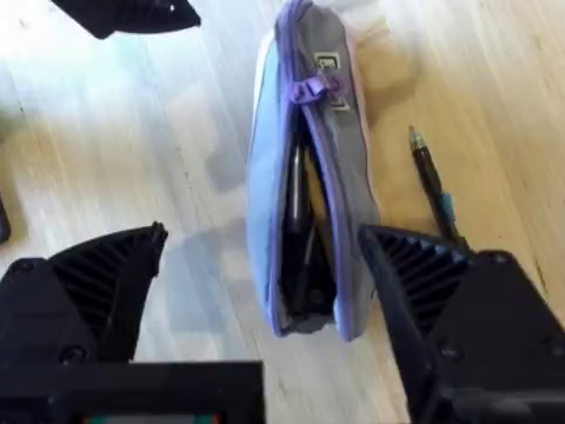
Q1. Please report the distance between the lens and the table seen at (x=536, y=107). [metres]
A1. 0.337

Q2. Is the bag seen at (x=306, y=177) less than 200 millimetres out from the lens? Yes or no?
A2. No

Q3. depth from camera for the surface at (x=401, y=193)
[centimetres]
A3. 33.6

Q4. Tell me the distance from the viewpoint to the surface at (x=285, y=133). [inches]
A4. 9.9

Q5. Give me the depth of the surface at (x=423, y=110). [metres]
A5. 0.337

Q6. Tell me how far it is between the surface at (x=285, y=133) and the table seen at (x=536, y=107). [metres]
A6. 0.212

